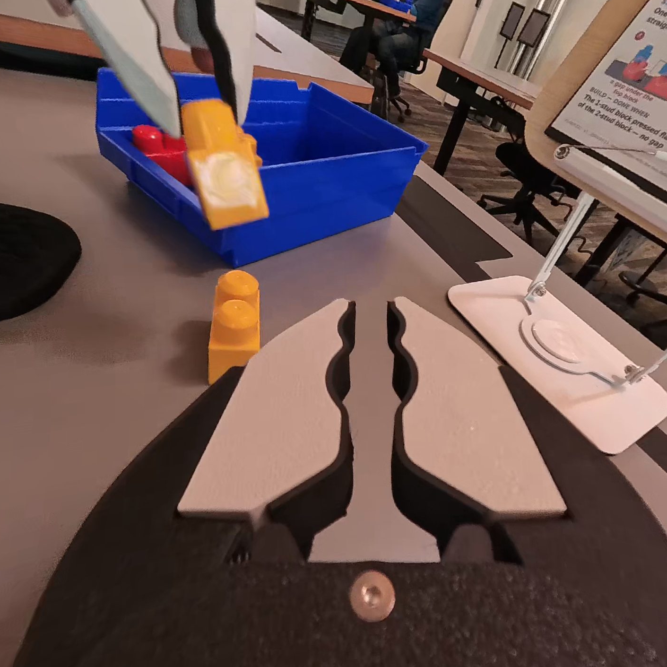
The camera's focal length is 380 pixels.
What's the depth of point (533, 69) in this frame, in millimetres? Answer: roughly 4296 millimeters
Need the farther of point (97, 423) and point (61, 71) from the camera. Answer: point (61, 71)
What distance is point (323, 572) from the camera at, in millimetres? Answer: roughly 53 millimeters
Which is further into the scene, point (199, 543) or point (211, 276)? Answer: point (211, 276)
